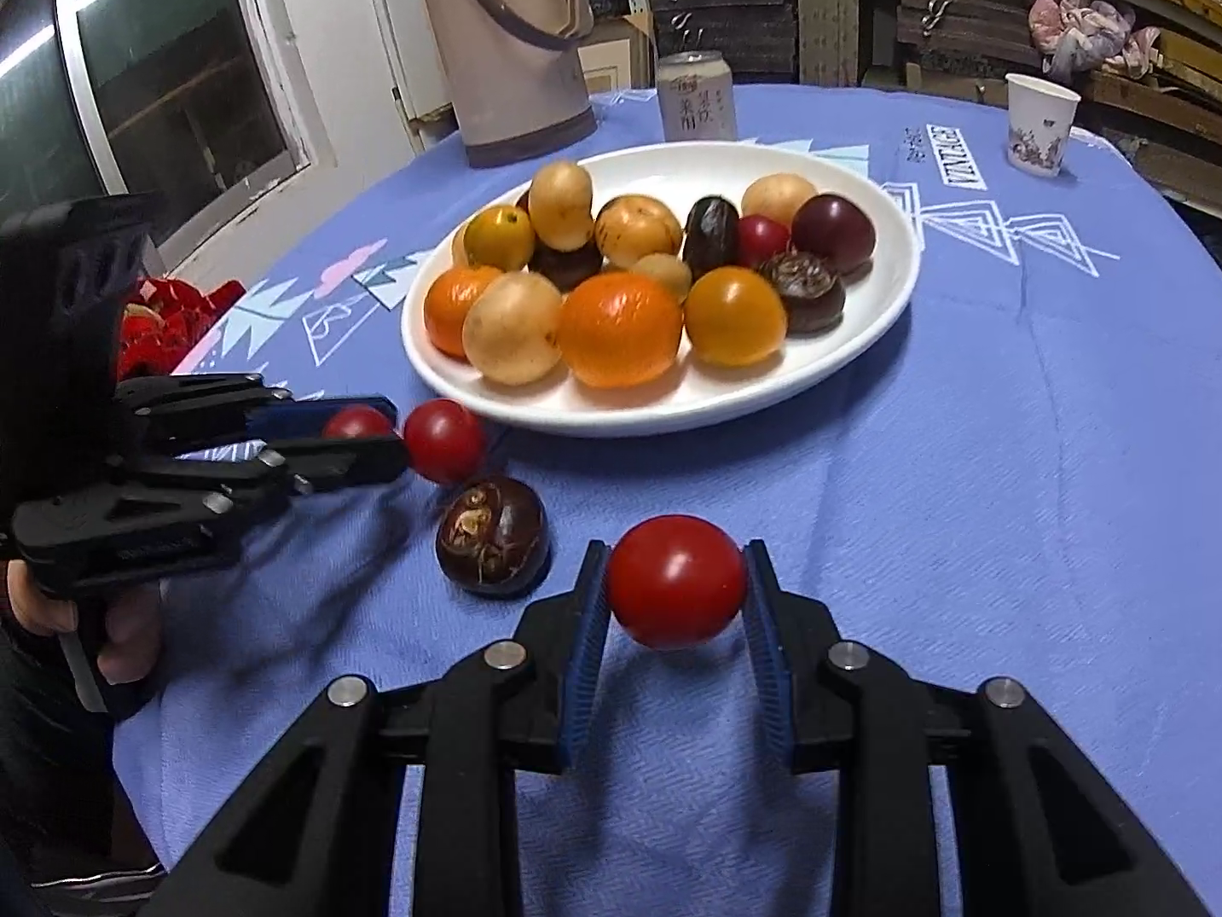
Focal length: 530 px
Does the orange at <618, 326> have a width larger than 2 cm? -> yes
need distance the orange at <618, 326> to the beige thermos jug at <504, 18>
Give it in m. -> 0.418 m
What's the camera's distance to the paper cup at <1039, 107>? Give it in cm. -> 29.5 cm
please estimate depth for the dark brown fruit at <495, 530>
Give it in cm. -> 15.2 cm
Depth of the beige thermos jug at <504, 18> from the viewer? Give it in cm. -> 36.1 cm
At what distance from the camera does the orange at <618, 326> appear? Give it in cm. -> 18.0 cm
